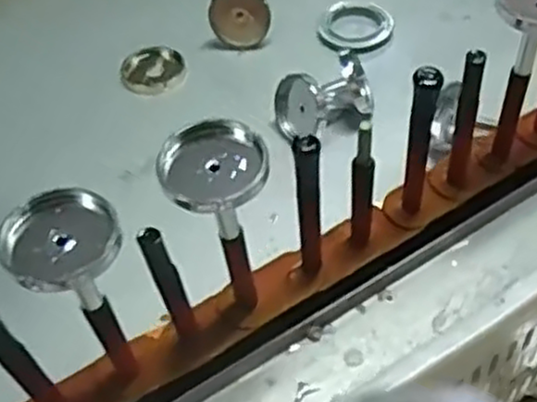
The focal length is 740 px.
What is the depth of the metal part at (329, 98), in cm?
73.4
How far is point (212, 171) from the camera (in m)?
0.448
